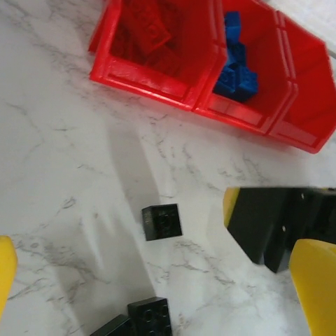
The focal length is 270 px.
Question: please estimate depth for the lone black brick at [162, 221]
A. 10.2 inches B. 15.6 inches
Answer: A

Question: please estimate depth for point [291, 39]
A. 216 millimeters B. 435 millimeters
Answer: B

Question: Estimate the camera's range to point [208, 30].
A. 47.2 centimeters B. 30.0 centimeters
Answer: B

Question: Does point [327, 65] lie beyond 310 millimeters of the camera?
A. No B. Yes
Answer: B

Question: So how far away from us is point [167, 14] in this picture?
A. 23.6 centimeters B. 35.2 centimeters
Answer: B

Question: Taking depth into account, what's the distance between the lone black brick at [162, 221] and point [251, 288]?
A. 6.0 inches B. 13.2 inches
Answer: A

